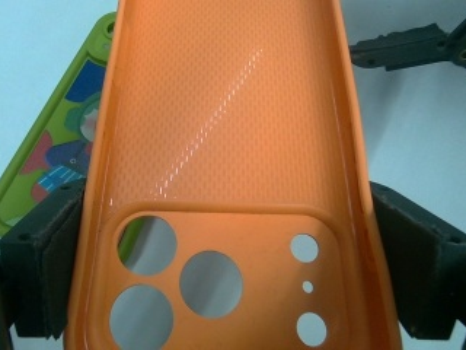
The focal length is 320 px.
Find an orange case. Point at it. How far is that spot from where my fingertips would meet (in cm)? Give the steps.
Where the fingertips would meet: at (217, 196), depth: about 11.4 cm
Orange case: at (227, 152), depth: about 8.9 cm
Forward = object depth - fingertip depth = 8.9 - 11.4 = -2.5 cm
Right of the fingertips: about 0.1 cm
Down from the fingertips: about -1.4 cm
Straight-line distance = sqrt(forward^2 + right^2 + down^2) = sqrt((-2.5)^2 + 0.1^2 + (-1.4)^2) = 2.9 cm
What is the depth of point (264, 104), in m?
0.09
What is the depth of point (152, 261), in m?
0.16
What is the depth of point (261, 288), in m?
0.08
